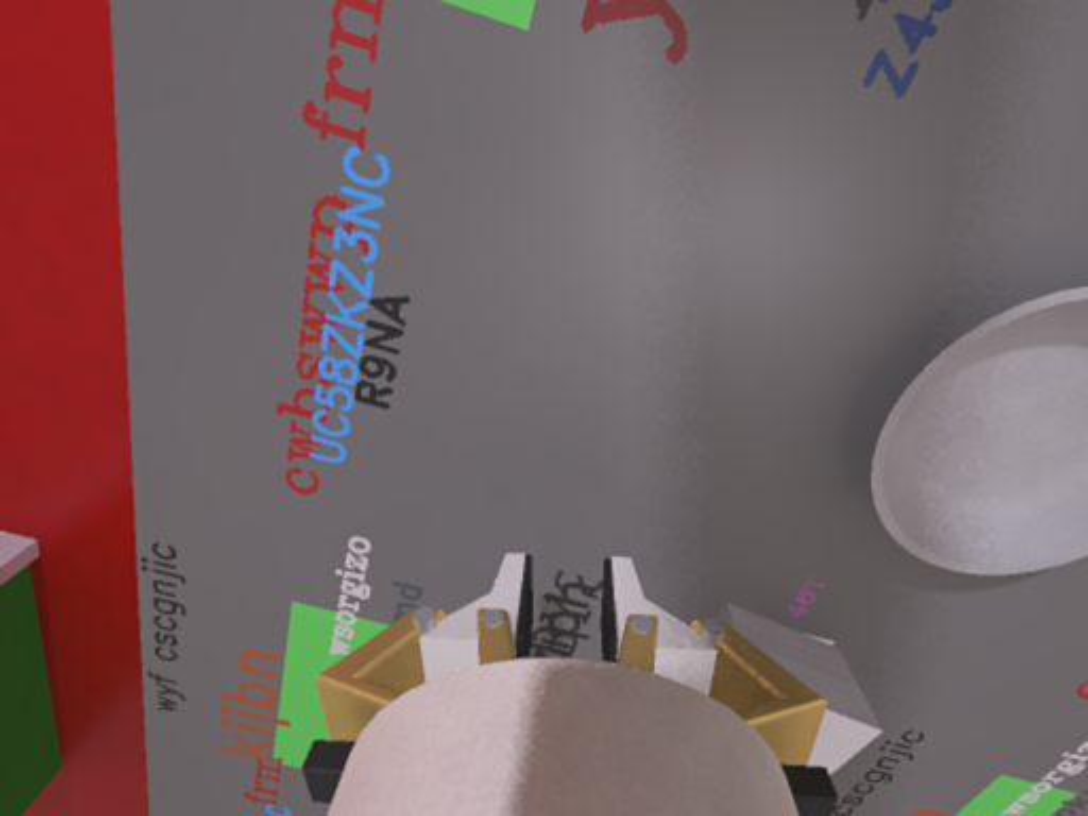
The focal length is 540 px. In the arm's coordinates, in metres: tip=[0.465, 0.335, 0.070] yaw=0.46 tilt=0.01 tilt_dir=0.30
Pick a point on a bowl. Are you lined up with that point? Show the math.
Bowl: pixel (993, 445)
Spot straight below the gripper: (568, 511)
Gap right in the picture ≈ 0.119 m
Gap up in the picture ≈ 0.029 m
Picture right, in the arm's axes = (cos(yaw), sin(yaw)) = (cos(0.46), sin(0.46)) = (0.896, 0.444)
Picture up, in the arm's axes = (-sin(yaw), cos(yaw)) = (-0.444, 0.896)
Move = gap right × picture right + gap up × picture up = 0.119 × (0.896, 0.444) + 0.029 × (-0.444, 0.896) = (0.094, 0.079) m
Goal = tip + move = (0.465, 0.335) + (0.094, 0.079) = (0.559, 0.414) m
Length of the move = √(0.094² + 0.079²) = 0.123 m
Lined up (within 0.02 m)? 0.123 ≥ 0.02, so no
